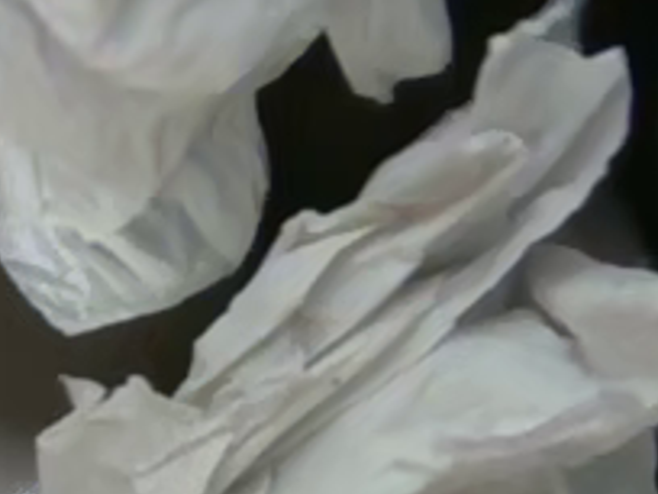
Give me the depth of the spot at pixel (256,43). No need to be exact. I'd estimate 8 centimetres.
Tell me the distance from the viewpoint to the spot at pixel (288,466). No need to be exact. 8 centimetres or so.
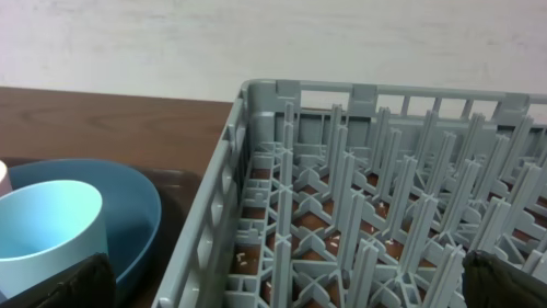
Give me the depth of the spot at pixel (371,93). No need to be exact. I'd estimate 43 centimetres.
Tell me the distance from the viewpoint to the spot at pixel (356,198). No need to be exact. 26 centimetres or so.
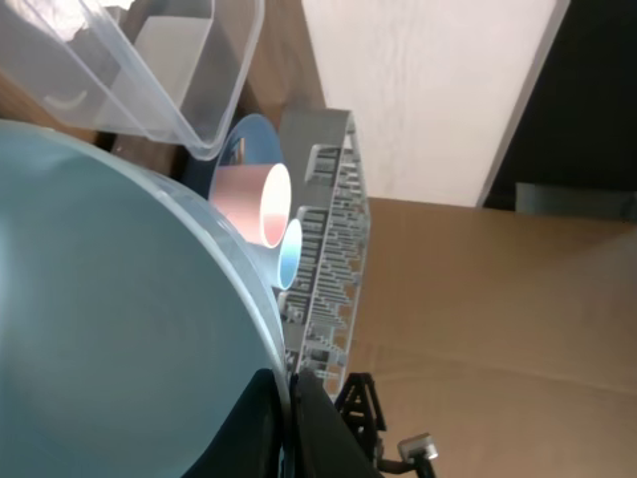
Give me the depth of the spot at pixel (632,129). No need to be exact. I'd estimate 91 centimetres.
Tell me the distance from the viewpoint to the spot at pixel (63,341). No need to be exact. 13 centimetres or so.
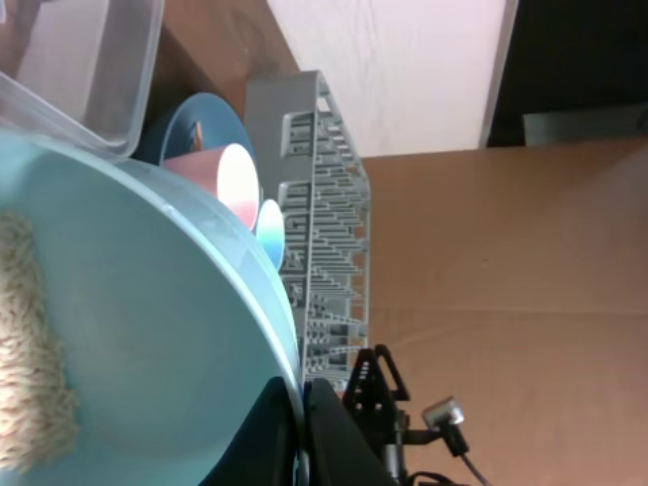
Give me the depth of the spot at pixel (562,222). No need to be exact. I'd estimate 113 centimetres.
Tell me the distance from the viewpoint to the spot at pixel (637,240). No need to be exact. 109 centimetres or so.
